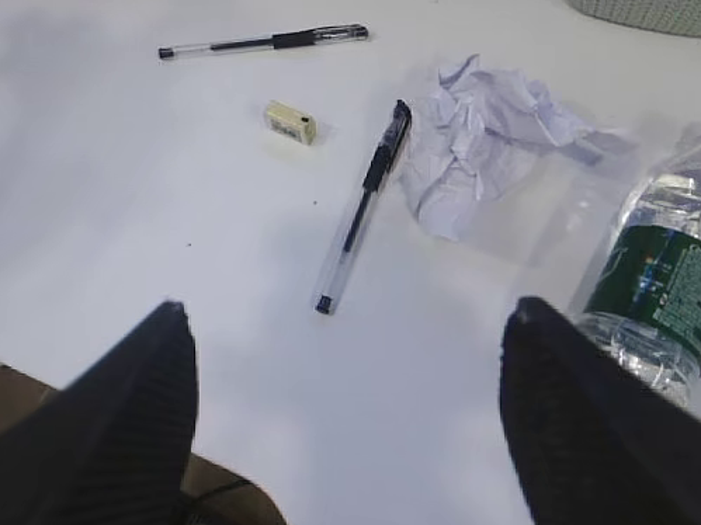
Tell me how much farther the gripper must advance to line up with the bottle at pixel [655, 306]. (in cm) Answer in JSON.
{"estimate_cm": 16.9}
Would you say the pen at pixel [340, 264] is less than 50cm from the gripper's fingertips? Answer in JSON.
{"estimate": true}
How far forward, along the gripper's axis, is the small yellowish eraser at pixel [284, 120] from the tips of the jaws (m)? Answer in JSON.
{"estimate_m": 0.319}
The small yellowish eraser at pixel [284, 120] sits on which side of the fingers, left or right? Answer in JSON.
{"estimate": "left"}
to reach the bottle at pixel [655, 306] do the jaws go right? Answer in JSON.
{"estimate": true}
